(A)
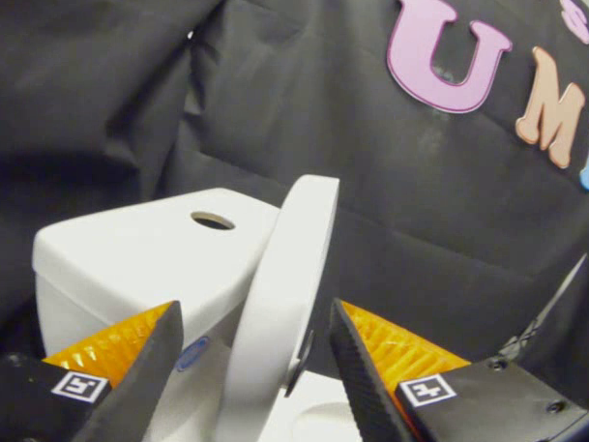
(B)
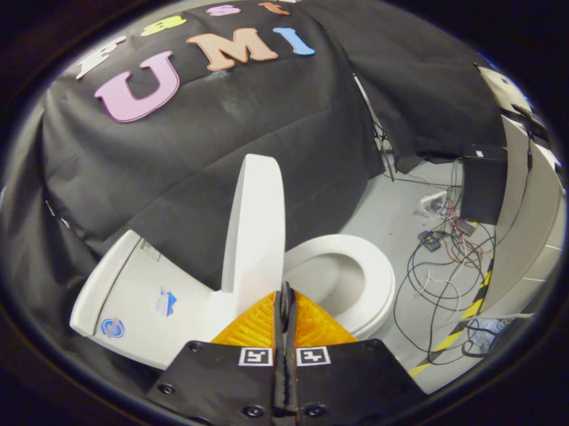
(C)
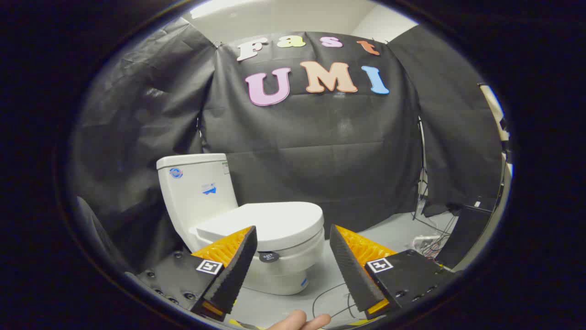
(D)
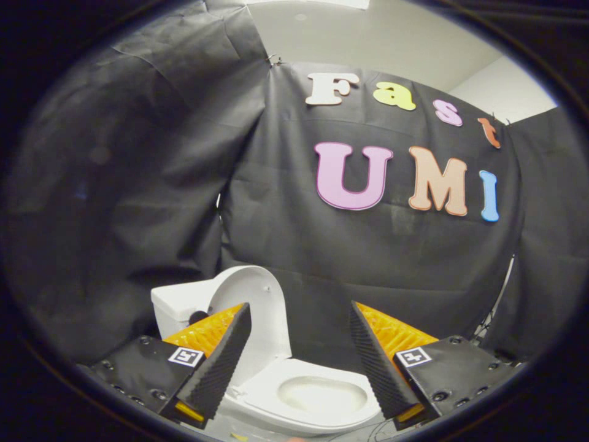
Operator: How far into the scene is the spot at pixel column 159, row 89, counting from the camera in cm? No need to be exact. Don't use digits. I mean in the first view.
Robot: Forty-three centimetres.
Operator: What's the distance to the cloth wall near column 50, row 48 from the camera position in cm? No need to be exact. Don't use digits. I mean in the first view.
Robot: Seventeen centimetres.
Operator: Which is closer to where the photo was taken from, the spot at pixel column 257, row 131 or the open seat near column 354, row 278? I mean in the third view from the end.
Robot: The open seat near column 354, row 278.
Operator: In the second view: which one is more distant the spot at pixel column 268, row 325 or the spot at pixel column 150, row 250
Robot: The spot at pixel column 150, row 250.
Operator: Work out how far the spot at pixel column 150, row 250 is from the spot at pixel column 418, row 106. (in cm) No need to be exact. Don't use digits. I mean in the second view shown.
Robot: One hundred sixty centimetres.
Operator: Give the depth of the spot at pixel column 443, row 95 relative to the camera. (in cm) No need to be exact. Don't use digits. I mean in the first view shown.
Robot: Fifty-eight centimetres.
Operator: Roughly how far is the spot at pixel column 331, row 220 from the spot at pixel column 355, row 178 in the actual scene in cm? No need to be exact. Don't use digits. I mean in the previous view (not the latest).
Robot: Thirty-three centimetres.
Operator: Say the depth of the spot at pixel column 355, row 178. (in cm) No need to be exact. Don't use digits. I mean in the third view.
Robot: Eighty-two centimetres.
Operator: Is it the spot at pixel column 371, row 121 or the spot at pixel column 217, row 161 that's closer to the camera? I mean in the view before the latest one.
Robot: The spot at pixel column 217, row 161.
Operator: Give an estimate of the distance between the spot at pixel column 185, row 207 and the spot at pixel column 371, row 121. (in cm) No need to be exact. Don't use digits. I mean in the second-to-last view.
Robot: One hundred four centimetres.
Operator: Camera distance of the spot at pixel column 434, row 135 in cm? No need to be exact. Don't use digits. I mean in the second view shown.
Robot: Ninety-six centimetres.
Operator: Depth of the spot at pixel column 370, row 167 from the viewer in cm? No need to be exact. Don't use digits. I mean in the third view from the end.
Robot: One hundred eleven centimetres.
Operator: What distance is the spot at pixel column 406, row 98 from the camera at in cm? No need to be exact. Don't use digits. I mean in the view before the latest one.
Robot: Seventy-five centimetres.
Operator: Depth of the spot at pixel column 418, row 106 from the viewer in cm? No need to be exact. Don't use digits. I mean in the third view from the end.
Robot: Eighty-six centimetres.
